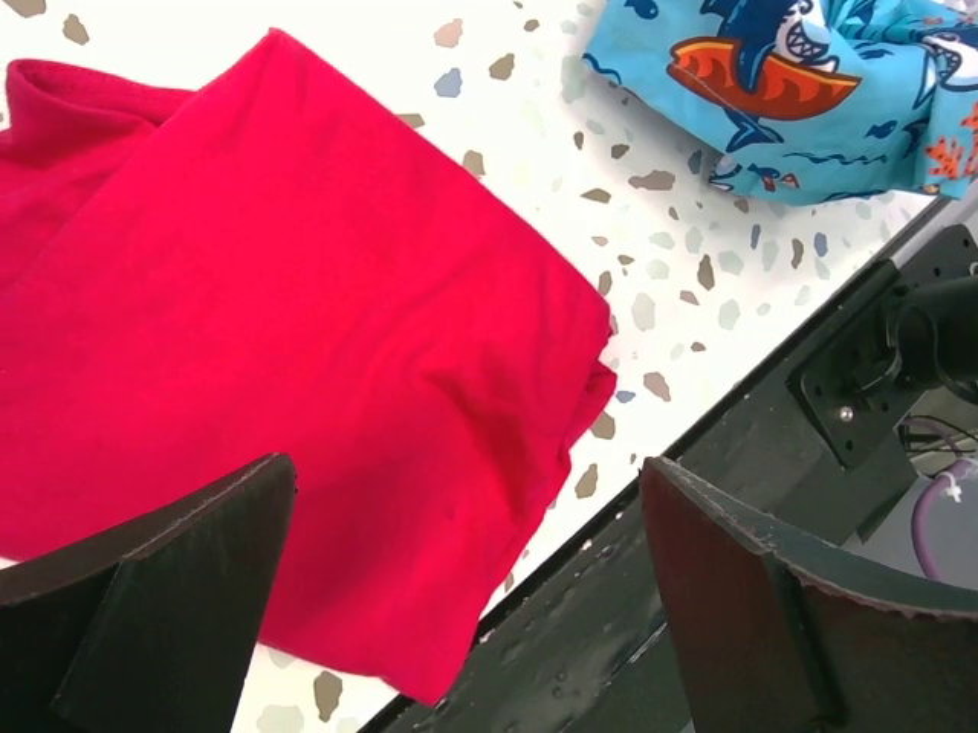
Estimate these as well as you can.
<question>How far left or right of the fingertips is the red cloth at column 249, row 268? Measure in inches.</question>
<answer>left 3.6</answer>
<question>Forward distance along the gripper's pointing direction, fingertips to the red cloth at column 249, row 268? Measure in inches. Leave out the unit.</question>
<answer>4.4</answer>
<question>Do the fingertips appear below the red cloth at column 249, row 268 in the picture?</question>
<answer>yes</answer>
